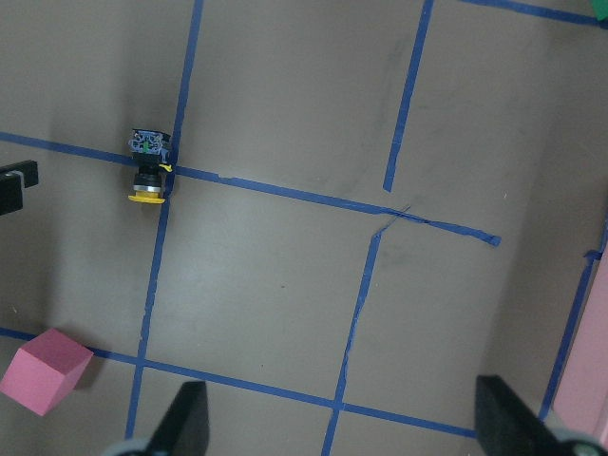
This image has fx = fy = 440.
* **pixel (x=64, y=350) distance from viewpoint (cm):** 51.5
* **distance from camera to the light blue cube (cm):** Can't see any light blue cube
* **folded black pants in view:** No
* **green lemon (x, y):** Can't see any green lemon
* **the pink cube distance to camera (cm):** 48.3
